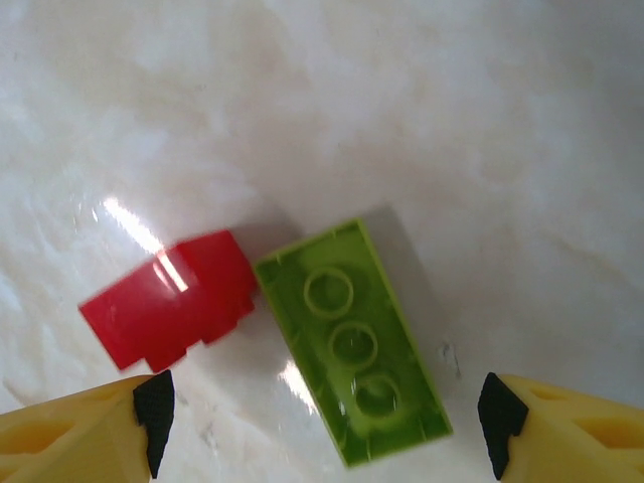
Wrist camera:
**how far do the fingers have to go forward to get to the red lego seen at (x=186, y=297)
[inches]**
About 0.3 in.

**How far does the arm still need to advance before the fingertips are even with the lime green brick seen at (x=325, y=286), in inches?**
About 0.9 in.

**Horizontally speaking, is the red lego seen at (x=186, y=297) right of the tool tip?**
No.

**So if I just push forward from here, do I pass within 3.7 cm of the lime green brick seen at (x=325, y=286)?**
Yes.

